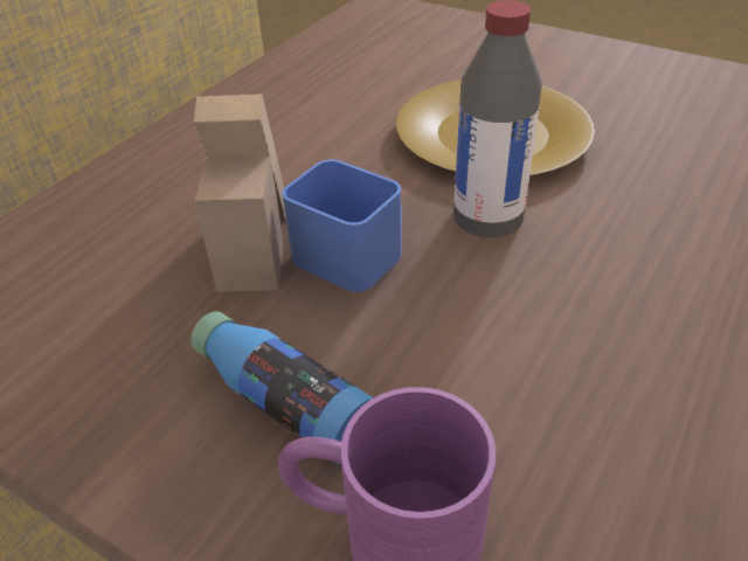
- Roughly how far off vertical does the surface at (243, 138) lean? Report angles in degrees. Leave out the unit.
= 21
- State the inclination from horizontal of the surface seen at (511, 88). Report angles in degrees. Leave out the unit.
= 65
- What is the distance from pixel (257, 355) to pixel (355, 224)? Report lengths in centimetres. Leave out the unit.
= 12
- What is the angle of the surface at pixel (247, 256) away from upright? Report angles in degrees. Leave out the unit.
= 0
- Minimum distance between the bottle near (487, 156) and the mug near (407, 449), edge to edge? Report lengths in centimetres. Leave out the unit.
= 23
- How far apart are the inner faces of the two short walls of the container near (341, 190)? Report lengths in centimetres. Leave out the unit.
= 7
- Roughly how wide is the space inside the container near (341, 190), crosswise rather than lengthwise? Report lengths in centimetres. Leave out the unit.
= 6
